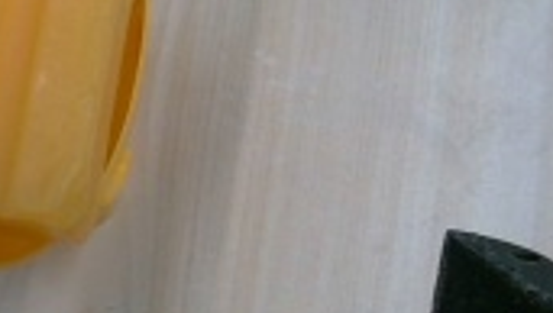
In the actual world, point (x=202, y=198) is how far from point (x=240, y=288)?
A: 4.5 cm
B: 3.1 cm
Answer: B
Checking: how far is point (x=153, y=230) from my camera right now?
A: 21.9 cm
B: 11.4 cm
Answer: A
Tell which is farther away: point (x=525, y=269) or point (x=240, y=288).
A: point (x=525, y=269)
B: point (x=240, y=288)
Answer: B
